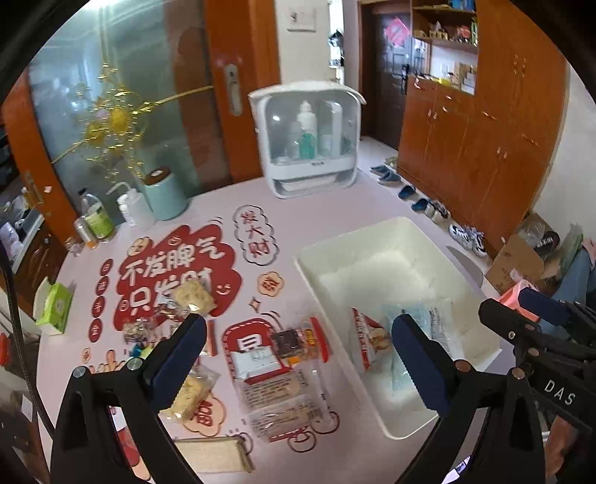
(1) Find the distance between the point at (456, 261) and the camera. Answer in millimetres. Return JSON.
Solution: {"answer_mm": 431}
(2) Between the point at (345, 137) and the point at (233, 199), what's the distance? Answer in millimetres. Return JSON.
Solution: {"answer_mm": 352}
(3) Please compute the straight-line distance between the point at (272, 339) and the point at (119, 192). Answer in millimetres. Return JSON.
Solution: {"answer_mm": 659}
